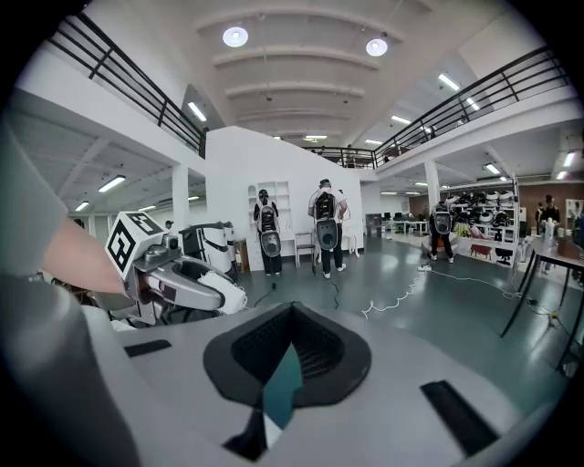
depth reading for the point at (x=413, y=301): 1.1 meters
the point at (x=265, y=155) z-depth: 2.9 meters
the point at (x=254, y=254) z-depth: 2.7 meters
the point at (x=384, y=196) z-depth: 7.0 meters
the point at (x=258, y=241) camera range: 2.7 meters
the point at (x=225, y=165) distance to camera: 2.9 meters
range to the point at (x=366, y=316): 1.1 meters
